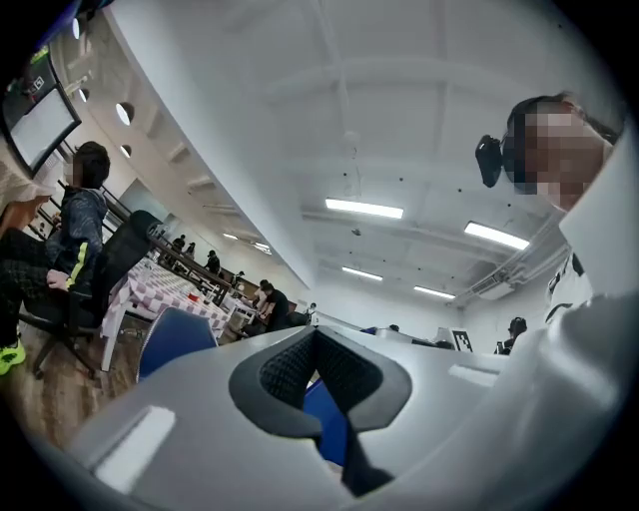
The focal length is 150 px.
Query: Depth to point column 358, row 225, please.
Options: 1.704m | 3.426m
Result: 3.426m
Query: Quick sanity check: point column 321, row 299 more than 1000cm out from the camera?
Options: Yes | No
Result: No
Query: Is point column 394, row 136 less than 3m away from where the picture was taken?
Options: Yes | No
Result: Yes
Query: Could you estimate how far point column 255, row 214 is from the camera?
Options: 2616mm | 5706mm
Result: 2616mm
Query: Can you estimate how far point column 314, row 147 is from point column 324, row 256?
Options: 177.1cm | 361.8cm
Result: 361.8cm
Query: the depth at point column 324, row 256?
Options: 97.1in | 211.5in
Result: 211.5in
